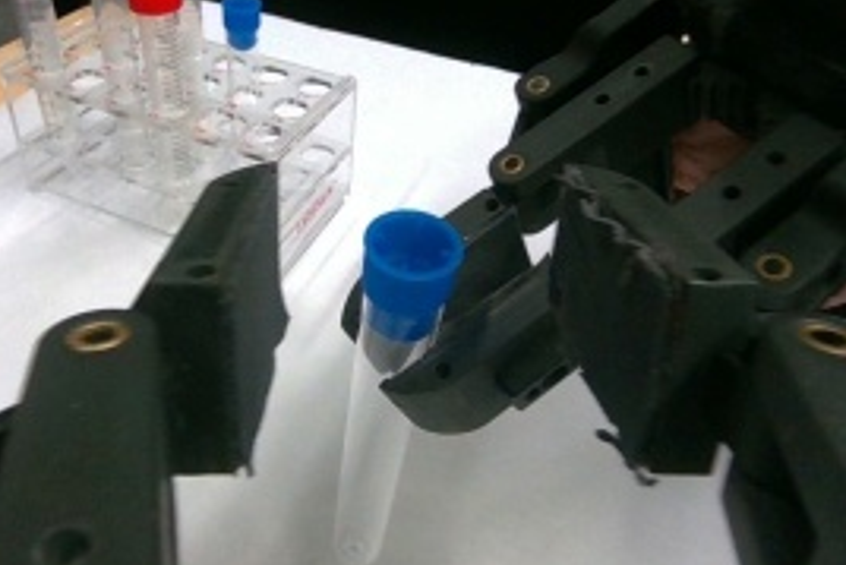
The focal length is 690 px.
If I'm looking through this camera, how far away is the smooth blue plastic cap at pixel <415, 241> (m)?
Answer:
Looks like 0.119 metres.
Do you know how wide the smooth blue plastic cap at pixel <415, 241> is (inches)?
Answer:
About 0.6 inches, judging by the image.
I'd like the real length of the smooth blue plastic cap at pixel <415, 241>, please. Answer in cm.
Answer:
Looks like 2.2 centimetres.
